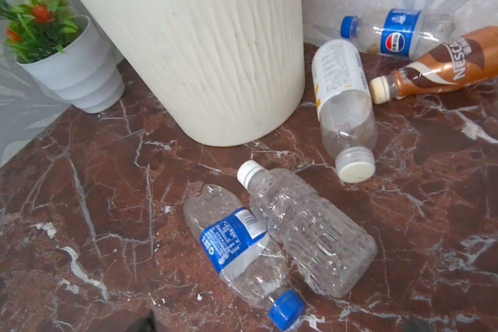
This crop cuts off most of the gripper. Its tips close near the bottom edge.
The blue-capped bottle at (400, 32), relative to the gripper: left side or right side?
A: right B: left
A: right
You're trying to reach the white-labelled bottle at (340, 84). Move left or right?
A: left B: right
B: right
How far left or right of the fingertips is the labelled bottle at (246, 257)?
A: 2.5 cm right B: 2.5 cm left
B: 2.5 cm left
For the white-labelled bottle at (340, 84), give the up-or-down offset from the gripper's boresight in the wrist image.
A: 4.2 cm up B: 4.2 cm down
A: 4.2 cm up
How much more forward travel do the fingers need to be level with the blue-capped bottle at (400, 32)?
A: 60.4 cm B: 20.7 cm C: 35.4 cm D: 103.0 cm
C: 35.4 cm
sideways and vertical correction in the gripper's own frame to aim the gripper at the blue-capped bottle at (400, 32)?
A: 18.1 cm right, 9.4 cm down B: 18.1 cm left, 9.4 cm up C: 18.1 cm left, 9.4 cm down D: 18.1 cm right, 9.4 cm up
D: 18.1 cm right, 9.4 cm up
